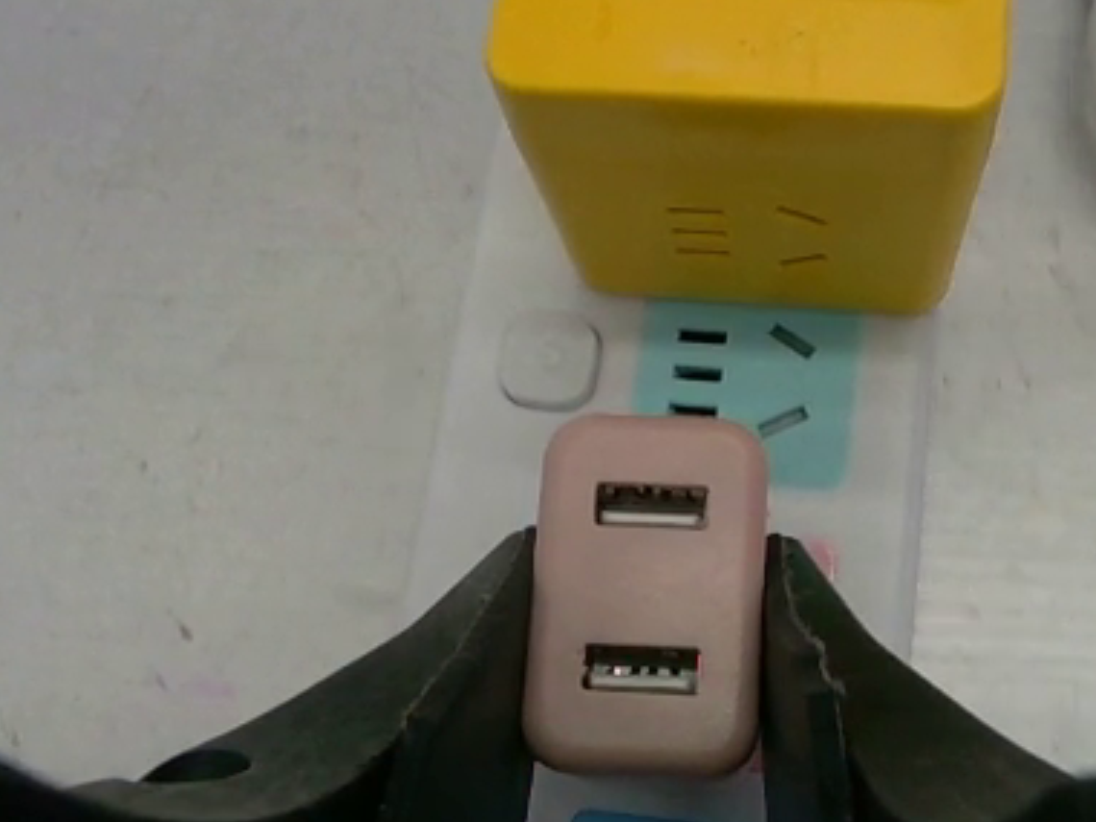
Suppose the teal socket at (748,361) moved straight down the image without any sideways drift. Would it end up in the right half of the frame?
Yes.
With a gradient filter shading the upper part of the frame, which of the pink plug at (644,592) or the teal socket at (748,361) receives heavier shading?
The teal socket.
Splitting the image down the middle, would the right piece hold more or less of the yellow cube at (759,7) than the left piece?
More.
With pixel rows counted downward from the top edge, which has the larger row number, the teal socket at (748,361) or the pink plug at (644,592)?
The pink plug.
